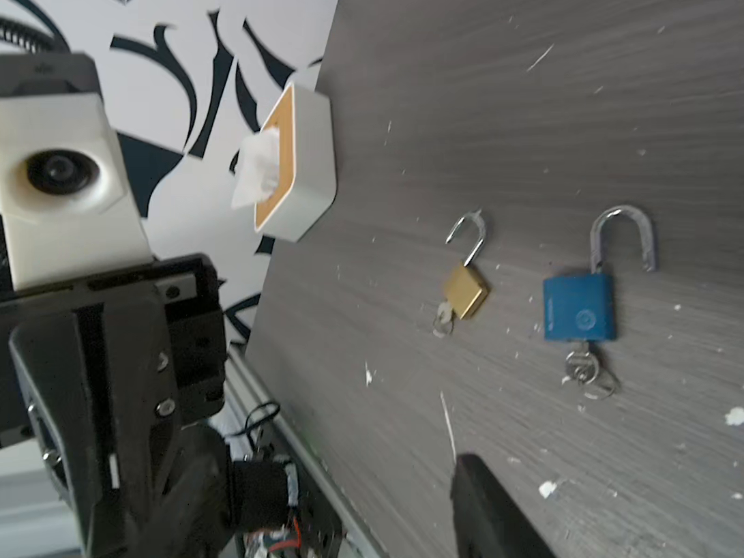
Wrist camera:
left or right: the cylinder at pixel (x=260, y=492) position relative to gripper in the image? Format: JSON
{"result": "left"}

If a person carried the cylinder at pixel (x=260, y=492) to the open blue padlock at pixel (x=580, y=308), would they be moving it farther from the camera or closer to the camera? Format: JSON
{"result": "closer"}

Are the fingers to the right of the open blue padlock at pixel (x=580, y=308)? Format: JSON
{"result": false}

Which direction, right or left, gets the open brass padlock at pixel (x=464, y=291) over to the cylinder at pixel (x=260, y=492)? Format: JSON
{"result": "left"}

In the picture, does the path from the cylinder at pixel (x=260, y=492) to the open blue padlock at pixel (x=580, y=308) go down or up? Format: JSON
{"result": "up"}

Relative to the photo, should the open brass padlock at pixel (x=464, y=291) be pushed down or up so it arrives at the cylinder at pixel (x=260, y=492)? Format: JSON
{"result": "down"}

